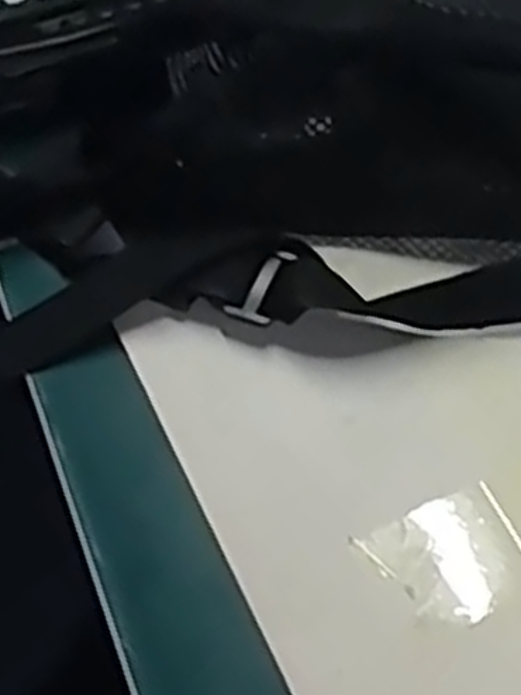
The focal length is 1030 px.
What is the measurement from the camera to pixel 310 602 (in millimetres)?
331

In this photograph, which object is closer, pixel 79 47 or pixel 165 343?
pixel 165 343

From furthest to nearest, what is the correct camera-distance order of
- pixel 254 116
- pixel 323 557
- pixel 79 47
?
1. pixel 79 47
2. pixel 254 116
3. pixel 323 557

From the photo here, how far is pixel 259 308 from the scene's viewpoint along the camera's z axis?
14.77 inches

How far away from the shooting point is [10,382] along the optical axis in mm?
388

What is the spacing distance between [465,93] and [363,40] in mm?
43

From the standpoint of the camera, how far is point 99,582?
13.58 inches

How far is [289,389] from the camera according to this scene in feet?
1.204

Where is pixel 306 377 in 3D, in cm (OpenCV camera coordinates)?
(1.6, 1.0, 37.0)

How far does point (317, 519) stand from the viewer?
342mm

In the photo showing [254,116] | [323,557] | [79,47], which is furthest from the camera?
[79,47]

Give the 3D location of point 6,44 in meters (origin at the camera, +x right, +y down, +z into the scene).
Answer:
(-0.104, -0.124, 0.425)

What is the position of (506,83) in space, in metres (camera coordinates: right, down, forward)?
(0.091, -0.097, 0.370)

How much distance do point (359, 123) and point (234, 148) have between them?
0.159 feet

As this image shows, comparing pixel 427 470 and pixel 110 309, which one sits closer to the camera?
pixel 427 470

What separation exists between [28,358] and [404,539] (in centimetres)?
15.0

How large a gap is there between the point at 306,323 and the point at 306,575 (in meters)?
0.090

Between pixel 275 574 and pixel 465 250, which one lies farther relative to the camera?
pixel 465 250

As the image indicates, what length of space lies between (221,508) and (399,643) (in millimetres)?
72

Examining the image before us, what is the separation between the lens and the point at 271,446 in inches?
14.02

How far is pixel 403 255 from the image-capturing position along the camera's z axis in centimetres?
39.7

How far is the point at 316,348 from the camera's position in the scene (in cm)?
37.4

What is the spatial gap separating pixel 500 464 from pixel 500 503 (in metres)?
0.014
